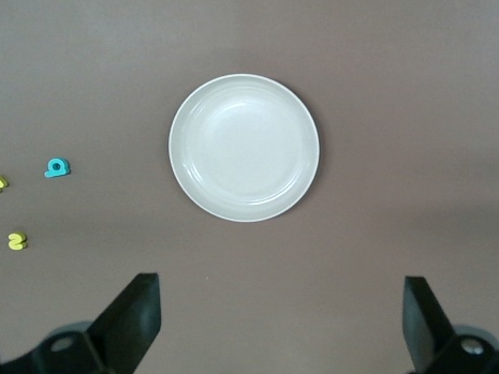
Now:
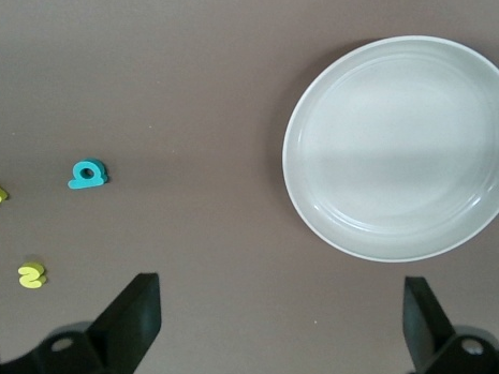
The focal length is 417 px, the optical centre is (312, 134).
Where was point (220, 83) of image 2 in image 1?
[137, 108]
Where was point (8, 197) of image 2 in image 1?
[7, 184]
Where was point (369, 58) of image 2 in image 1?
[218, 89]
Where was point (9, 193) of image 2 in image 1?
[8, 181]
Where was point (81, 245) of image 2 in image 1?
[50, 218]
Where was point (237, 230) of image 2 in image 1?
[150, 206]
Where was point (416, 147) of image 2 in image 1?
[257, 145]
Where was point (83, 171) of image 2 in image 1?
[54, 165]
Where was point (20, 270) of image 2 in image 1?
[10, 236]
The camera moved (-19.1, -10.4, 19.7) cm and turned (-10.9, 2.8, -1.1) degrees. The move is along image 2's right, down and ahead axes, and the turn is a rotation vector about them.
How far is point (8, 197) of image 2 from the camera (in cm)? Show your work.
In image 1: (7, 184)
Lens distortion: too large to triangulate
Estimated depth ≈ 37.2 cm
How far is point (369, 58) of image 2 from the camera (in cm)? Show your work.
In image 1: (218, 89)
Lens distortion: small
Without the rotation = (218, 89) rotated by (10.9, -2.8, 1.1) degrees = (194, 3)
Shift in x = 194 - 369 = -175 px
Pixels from centre = 194 - 312 = -118 px
Depth = (focal length × move right - pixels from centre × move ahead) / shift = (417 × (-19.1) - (-118) × 19.7) / (-175) = (-7964.7 - (-2324.6)) / (-175) = -5640.1 / (-175) = 32.2 cm
